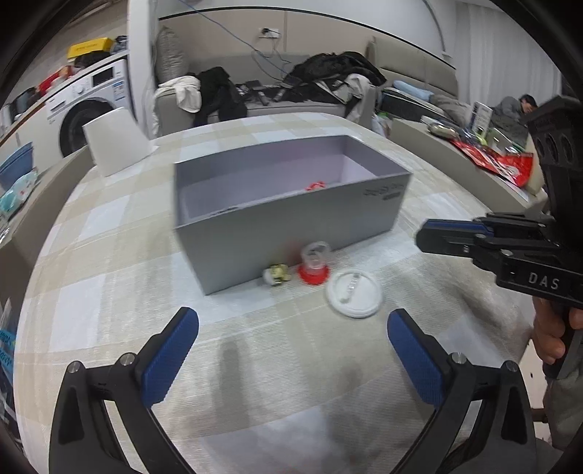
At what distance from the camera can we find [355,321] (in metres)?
0.14

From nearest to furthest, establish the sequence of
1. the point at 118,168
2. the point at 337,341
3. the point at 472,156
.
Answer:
the point at 337,341
the point at 472,156
the point at 118,168

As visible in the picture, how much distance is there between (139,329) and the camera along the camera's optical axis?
127 mm

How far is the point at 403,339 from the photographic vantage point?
3.37 inches

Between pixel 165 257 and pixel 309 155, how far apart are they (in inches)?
6.78

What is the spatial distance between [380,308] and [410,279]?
0.142 feet

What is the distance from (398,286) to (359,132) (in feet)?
1.36

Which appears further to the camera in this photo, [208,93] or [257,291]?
[208,93]

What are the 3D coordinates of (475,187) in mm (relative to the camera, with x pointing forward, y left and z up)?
(280, -319, 107)

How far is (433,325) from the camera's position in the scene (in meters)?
0.14

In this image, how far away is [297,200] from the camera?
13.1 cm

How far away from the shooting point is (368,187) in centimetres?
15.0

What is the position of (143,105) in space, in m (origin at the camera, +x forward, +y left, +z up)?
(0.881, 0.854, 0.824)

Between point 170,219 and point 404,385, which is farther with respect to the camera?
point 170,219

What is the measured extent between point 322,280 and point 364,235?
0.06 meters

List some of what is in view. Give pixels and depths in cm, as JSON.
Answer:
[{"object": "white round lid", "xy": [353, 294], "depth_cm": 15.5}, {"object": "grey open box", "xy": [292, 226], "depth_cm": 14.3}]

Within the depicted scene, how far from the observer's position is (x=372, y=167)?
0.20m

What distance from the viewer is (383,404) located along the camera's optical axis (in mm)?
100
